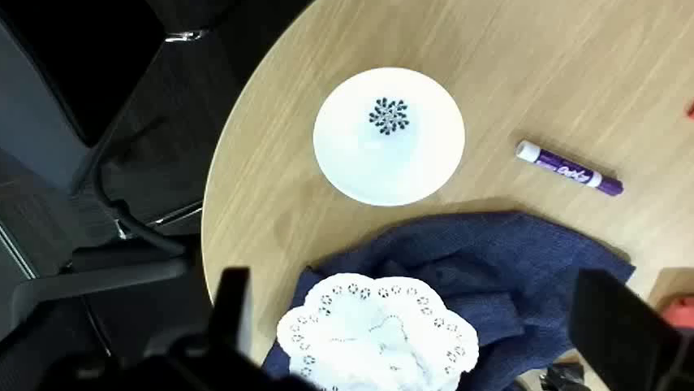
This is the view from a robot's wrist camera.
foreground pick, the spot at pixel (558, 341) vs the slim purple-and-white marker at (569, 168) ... slim purple-and-white marker at (569, 168)
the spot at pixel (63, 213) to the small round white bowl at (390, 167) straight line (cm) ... 133.1
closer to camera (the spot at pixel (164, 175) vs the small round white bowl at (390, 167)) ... small round white bowl at (390, 167)
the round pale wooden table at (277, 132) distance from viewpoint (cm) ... 66.2
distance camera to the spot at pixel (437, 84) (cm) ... 62.2
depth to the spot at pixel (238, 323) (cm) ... 12.6
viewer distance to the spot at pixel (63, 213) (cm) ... 166.0
